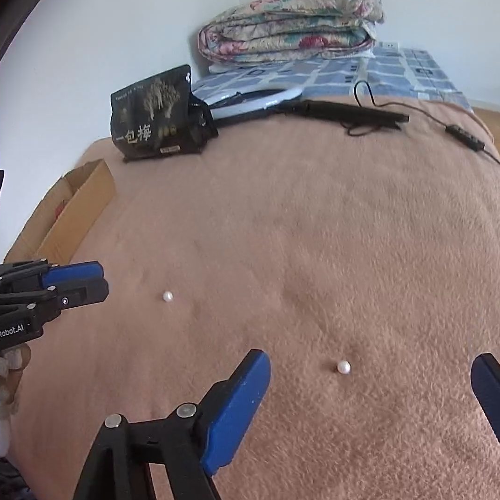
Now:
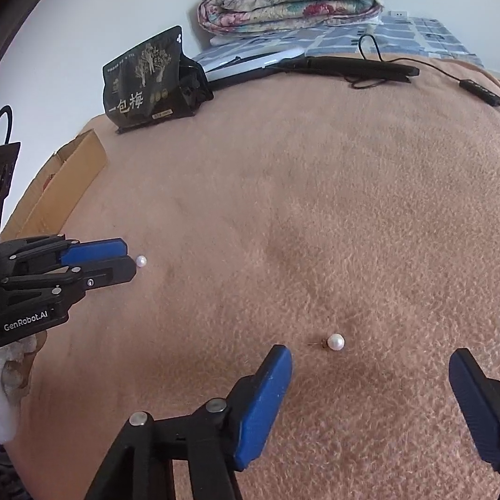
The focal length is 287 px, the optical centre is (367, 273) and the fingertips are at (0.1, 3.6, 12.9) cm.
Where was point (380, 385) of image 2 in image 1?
[379, 399]
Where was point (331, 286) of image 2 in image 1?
[338, 324]
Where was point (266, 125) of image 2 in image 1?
[272, 172]
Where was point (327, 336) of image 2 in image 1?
[336, 363]
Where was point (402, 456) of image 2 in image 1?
[397, 452]
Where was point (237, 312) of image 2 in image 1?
[262, 343]
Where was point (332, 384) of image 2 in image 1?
[341, 399]
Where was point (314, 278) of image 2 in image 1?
[324, 317]
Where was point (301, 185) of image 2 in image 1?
[308, 235]
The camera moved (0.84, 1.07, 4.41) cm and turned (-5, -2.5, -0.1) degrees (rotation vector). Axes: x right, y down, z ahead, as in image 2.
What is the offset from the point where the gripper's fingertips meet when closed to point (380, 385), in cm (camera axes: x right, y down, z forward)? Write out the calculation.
Match in image 1: (379, 399)
Lens distortion: too large to triangulate
Estimated depth ≈ 13.1 cm
Right of the camera ≈ 0.6 cm
Down from the camera ≈ 5.4 cm
Offset = (right, down, depth) - fingertips = (0.6, 5.4, 13.1) - (0.1, 3.6, 12.9) = (0.5, 1.8, 0.2) cm
Would the fingertips close on that exact spot? maybe
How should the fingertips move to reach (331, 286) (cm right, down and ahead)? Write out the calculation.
Match in image 1: (338, 324)
Lens distortion: small
With the camera's turn undone = (338, 324) rotated by (5, 2.5, 0.1) degrees = (351, 298)
Shift in x = 351 - 331 = 20 px
Pixels from centre = 351 - 367 = -16 px
Depth = (focal length × move right - pixels from centre × move ahead) / shift = (287 × 0.84 - (-16) × 4.41) / 20 = (241.08 - (-70.56)) / 20 = 311.64 / 20 = 15.6 cm
Right of the camera = (x - centre x) × depth / focal length = (331 - 367) × 15.6 / 287 = -2.0 cm
Down from the camera = (y - centre y) × depth / focal length = (286 - 273) × 15.6 / 287 = 0.7 cm
Offset = (right, down, depth) - fingertips = (-2.0, 0.7, 15.6) - (0.1, 3.6, 12.9) = (-2.1, -2.9, 2.7) cm
Would the fingertips close on that exact spot? no
